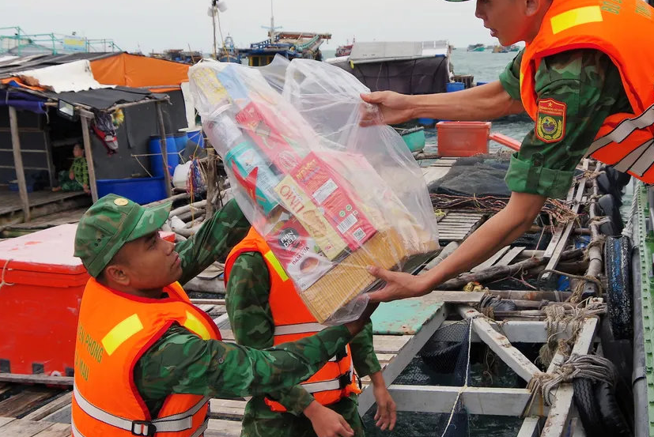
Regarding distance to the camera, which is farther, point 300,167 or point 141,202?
point 141,202

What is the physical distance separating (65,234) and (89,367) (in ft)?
12.6

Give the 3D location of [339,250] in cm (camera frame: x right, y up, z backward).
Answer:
(4, -10, -217)

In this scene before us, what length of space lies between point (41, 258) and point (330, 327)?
348 centimetres

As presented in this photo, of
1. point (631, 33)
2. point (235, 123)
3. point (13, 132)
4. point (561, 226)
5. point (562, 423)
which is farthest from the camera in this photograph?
point (13, 132)

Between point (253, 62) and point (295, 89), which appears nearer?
point (295, 89)

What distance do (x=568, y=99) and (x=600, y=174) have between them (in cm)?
1337

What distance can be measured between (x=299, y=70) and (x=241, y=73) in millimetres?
276

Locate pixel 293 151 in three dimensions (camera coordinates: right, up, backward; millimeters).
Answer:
(-111, 228, -2340)

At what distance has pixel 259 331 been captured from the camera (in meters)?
2.58

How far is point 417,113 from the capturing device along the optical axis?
9.30 ft

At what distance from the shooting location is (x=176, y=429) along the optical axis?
2.28m

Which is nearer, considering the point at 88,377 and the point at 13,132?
the point at 88,377

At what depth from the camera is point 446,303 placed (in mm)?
7122

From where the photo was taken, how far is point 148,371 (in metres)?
2.12

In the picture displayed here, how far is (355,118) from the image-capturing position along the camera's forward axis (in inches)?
105

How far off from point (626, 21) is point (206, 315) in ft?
5.65

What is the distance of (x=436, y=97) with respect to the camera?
2992 mm

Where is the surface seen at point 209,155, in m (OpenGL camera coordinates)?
(-1.64, 0.89, -9.74)

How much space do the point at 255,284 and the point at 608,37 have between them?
4.81 feet

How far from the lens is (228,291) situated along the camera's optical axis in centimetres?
263

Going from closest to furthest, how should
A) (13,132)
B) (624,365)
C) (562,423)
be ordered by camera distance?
1. (562,423)
2. (624,365)
3. (13,132)

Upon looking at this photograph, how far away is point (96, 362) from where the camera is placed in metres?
2.20
